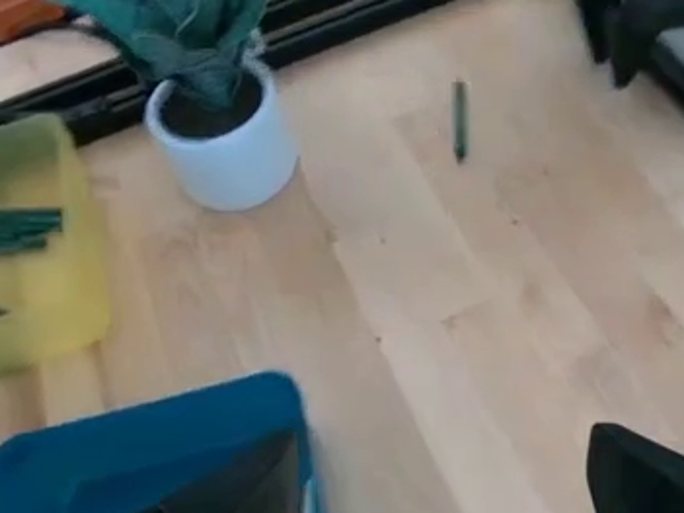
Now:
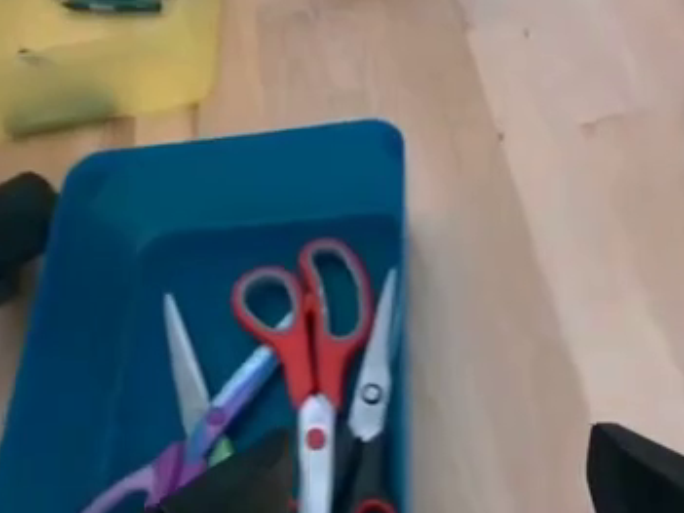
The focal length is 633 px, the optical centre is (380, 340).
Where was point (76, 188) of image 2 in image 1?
[1, 465]
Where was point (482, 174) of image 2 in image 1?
[368, 377]
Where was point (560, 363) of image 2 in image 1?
out of view
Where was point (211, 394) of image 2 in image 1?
out of view
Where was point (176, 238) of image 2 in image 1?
[100, 484]
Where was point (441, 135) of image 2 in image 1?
[326, 345]
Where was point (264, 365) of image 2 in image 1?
out of view
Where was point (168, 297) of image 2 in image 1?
out of view
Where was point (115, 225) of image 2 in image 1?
[41, 489]
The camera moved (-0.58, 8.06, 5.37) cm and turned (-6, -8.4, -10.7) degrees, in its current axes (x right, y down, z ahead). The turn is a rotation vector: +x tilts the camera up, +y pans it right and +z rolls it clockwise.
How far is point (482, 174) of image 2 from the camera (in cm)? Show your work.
Same point in image 1: (368, 377)
Lens distortion: small
Corrected for the turn = (368, 377) rotated by (6, 8.4, 10.7) degrees = (460, 317)
Shift in y = 317 - 174 = 143 px
Pixels from centre = 317 - 340 = -23 px
Depth = (focal length × move down - pixels from centre × move ahead) / shift = (633 × 8.06 - (-23) × 5.37) / 143 = (5101.98 - (-123.51)) / 143 = 5225.49 / 143 = 36.5 cm
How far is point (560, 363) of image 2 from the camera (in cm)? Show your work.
Same point in image 1: out of view, so can't triangulate
Estimated depth ≈ 31.2 cm
